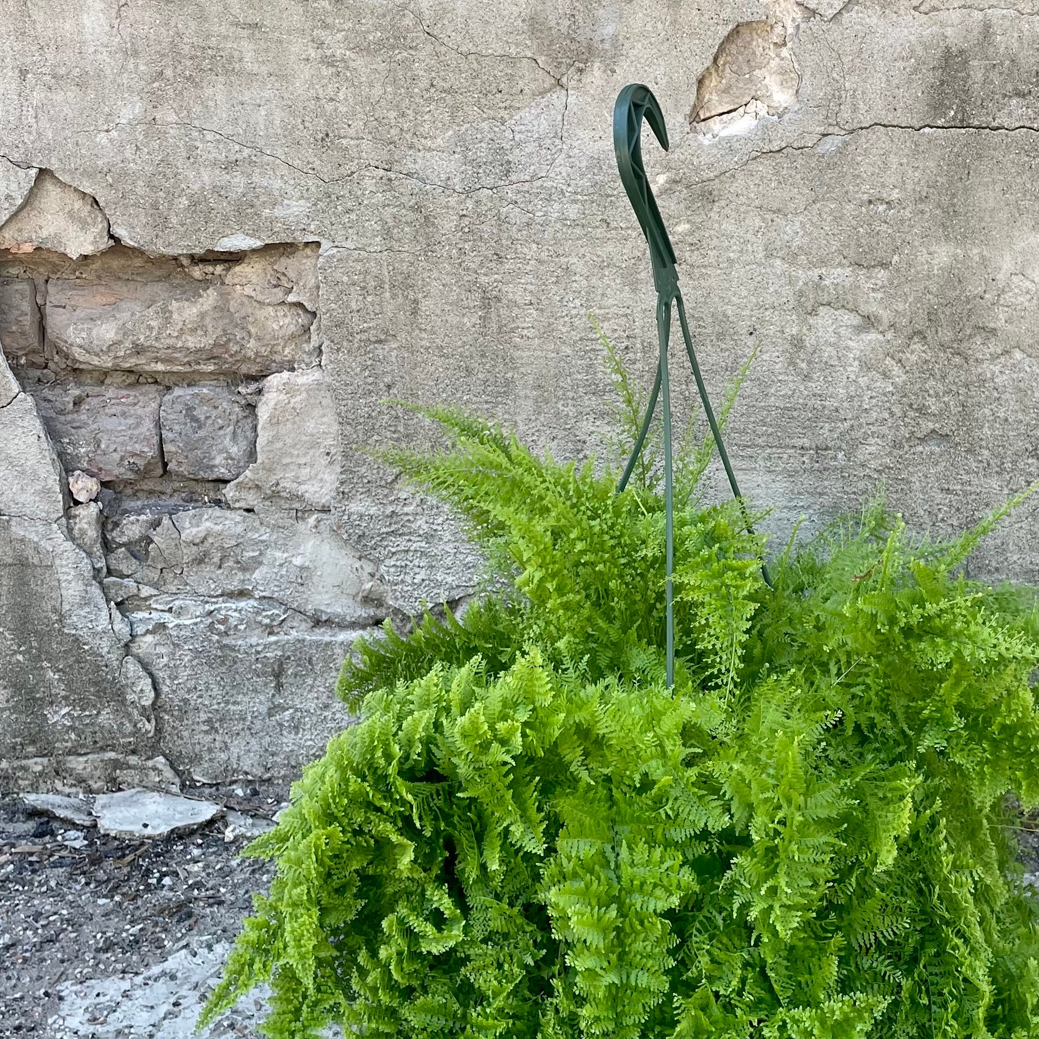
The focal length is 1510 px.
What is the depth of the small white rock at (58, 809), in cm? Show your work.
Edges: (22, 801), (93, 812)
Actual span ≈ 15.9 cm
Apparent span = √((93 - 22)² + (812 - 801)²) = 72 px
Distance from the camera = focal length × actual span / apparent span = 1510 × 15.9 / 72 = 333.5 cm
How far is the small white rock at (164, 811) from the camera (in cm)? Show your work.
Edges: (93, 802), (218, 816)
Actual span ≈ 27.5 cm
Apparent span = √((218 - 93)² + (816 - 802)²) = 126 px
Distance from the camera = focal length × actual span / apparent span = 1510 × 27.5 / 126 = 329.6 cm
